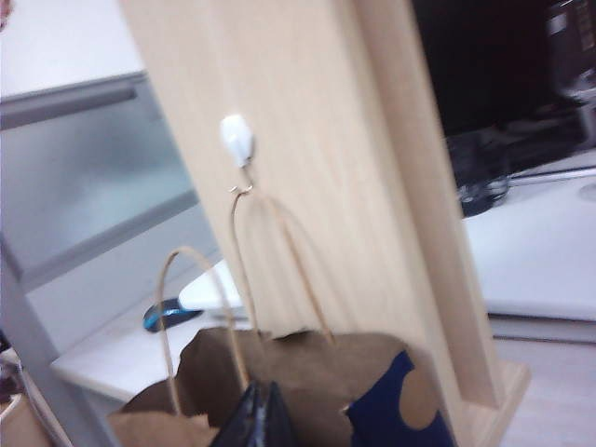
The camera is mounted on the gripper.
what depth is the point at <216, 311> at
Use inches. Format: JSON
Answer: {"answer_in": 25.1}
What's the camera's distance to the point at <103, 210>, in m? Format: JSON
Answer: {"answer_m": 0.831}
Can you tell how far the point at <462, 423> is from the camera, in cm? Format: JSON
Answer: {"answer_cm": 28.1}
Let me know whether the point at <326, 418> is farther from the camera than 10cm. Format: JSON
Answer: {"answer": true}
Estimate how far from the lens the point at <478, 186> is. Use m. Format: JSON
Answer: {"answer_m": 0.567}
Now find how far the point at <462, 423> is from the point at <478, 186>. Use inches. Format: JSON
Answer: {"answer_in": 14.2}
